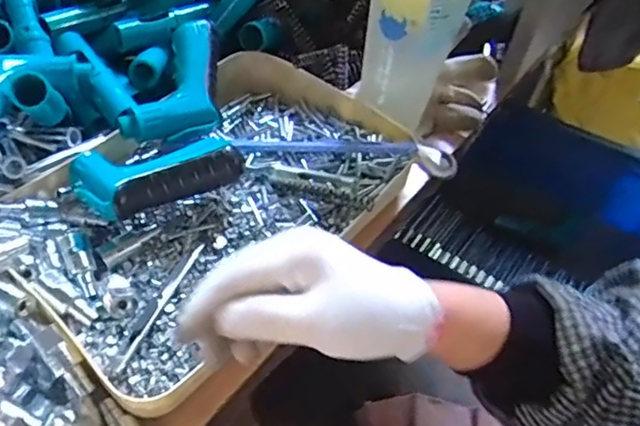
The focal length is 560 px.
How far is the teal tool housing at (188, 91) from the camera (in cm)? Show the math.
Endpoints: (183, 23), (183, 135)
Physical size: about 10.1 cm
Size in pixels = 135 - 23 = 112 px
Depth = focal length * physical size / size in pixels = 560 * 10.1 / 112 = 50.5 cm
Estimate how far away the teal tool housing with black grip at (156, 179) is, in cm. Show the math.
Endpoints: (73, 190), (243, 168)
Physical size: about 13.5 cm
Size in pixels = sqrt((243 - 73)^2 + (190 - 168)^2) = 171 px
Depth = focal length * physical size / size in pixels = 560 * 13.5 / 171 = 44.2 cm
